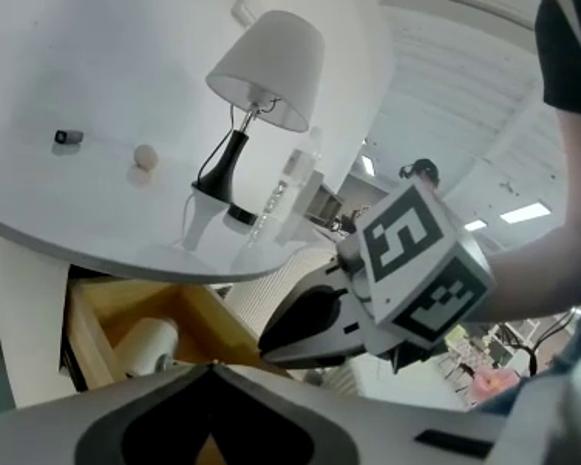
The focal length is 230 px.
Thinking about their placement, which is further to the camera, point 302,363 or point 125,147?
point 125,147

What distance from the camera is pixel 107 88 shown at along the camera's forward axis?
1.423 feet

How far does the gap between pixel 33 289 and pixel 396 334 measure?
360 millimetres

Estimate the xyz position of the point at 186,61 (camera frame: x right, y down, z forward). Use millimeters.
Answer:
(-277, -541, 589)

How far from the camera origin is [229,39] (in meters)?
0.674

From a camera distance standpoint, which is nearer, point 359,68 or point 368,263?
point 368,263

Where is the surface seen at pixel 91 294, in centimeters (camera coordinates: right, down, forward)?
(-24.2, 7.7, 21.3)

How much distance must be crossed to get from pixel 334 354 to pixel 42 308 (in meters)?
0.331

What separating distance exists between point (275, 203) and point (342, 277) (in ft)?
1.319

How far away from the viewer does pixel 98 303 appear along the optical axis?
0.744 feet

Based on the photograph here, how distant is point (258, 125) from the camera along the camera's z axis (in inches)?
40.21

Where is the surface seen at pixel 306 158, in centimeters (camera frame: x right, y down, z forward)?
(4.1, -17.0, 54.9)

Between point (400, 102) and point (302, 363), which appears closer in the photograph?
point (302, 363)

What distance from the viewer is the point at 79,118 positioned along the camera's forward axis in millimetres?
403

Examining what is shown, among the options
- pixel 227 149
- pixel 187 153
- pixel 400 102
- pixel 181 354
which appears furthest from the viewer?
pixel 400 102

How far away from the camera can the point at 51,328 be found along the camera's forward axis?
0.590 ft

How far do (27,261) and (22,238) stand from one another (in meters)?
0.166

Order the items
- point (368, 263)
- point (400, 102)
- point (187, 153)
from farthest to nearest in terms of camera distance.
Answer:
point (400, 102) > point (187, 153) > point (368, 263)

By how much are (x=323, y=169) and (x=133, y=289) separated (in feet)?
5.875

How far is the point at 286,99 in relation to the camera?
367 mm

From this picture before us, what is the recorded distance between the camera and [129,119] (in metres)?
0.526

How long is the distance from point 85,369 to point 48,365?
0.359ft

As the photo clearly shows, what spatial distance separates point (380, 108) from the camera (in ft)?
10.884
